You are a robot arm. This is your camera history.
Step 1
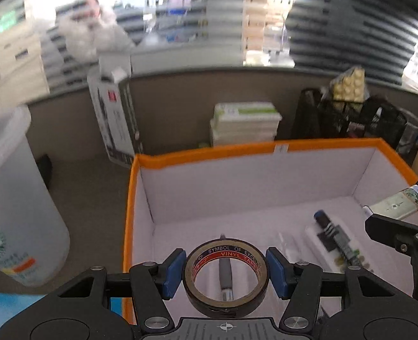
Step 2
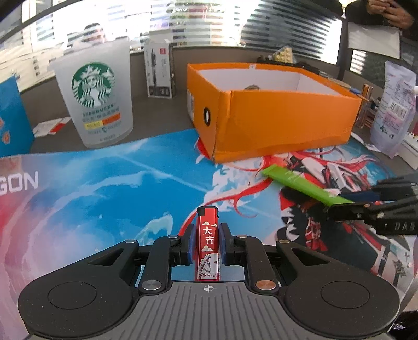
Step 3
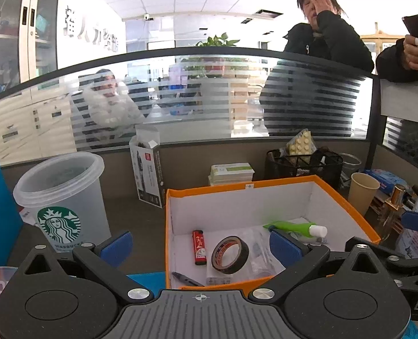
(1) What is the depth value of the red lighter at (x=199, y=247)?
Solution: 0.349 m
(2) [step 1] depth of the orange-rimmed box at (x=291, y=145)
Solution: 0.230 m
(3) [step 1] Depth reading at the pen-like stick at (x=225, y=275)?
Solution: 0.200 m
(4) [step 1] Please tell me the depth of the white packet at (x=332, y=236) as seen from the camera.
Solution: 0.226 m
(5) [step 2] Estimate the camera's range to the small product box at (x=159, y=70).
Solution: 0.418 m
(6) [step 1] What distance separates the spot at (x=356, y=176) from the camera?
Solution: 0.279 m
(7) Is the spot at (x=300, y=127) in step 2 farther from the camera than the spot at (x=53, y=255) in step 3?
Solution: yes
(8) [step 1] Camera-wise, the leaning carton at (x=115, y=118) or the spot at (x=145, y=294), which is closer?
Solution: the spot at (x=145, y=294)
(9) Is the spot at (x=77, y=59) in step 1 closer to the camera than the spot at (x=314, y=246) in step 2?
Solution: no
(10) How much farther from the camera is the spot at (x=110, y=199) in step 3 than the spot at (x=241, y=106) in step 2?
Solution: 0.301 m
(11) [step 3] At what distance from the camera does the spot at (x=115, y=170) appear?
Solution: 0.491 m
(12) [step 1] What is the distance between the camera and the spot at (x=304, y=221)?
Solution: 0.275 m
